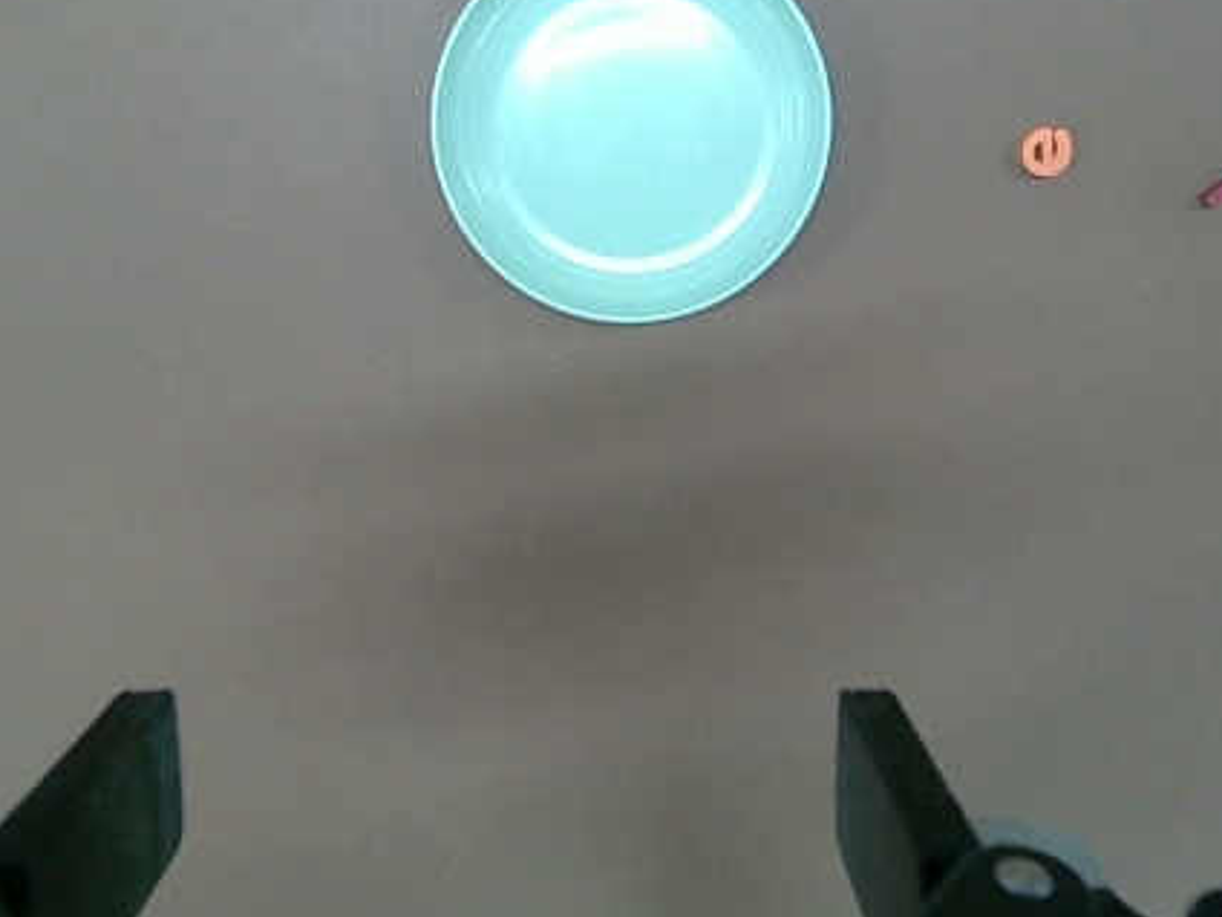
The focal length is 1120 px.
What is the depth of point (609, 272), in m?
0.58
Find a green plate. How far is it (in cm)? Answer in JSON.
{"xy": [635, 85], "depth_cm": 56.5}
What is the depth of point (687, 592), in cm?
61.1
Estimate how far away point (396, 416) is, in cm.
59.8
